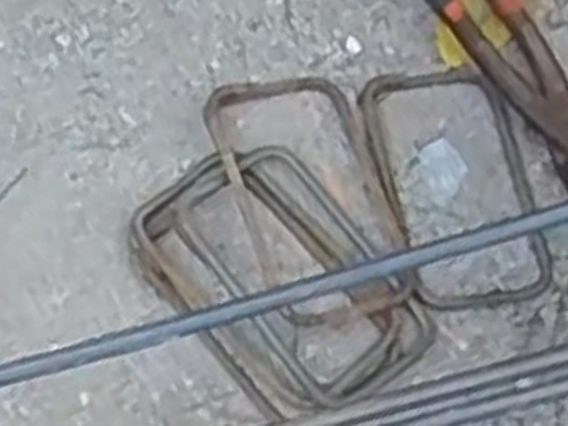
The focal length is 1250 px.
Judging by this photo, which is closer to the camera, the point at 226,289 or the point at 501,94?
the point at 226,289

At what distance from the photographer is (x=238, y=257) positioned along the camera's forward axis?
561 millimetres

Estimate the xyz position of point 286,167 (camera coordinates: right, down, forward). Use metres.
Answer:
(0.001, -0.021, 0.576)

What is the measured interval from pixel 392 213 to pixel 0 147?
0.18 meters

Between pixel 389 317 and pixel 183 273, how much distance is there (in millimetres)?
94

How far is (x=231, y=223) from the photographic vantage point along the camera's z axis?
0.56m

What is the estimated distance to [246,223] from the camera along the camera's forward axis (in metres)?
0.56

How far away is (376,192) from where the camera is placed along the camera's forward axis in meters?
0.58

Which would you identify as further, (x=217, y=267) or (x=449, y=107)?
(x=449, y=107)

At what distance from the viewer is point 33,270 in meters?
0.55

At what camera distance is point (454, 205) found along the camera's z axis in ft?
1.95

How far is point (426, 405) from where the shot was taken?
36.9cm

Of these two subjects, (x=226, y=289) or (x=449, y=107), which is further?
(x=449, y=107)

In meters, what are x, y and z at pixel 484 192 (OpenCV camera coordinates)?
(0.095, -0.009, 0.600)

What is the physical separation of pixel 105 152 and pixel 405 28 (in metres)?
0.16

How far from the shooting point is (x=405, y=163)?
1.968ft

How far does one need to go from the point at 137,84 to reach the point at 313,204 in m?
0.10

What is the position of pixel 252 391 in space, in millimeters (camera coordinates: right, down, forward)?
(-14, 78, 548)

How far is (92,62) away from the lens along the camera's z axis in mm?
593

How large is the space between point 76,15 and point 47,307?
0.15 metres

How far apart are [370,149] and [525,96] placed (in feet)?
0.26
